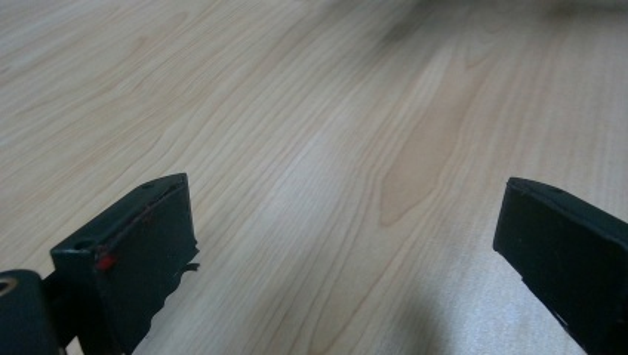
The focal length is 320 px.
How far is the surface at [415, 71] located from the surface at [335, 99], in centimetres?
5.7 centimetres
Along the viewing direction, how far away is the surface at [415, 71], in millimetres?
202 millimetres
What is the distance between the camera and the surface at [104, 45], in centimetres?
24.2 centimetres
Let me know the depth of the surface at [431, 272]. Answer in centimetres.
12.6 centimetres
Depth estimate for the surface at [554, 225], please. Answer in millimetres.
76 millimetres
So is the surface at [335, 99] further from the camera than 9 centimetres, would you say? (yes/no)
yes
